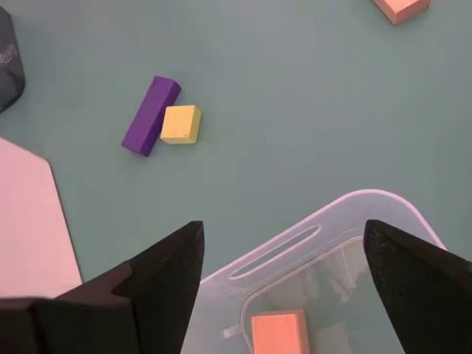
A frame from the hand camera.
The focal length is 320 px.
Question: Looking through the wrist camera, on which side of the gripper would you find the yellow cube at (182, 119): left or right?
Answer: left

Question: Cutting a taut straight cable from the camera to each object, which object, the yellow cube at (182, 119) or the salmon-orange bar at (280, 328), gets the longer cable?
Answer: the yellow cube

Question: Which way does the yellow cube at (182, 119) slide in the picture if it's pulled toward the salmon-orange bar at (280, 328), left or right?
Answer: right

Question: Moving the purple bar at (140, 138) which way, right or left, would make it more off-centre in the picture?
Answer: left

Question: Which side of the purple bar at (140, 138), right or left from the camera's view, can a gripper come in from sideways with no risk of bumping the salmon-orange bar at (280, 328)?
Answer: left

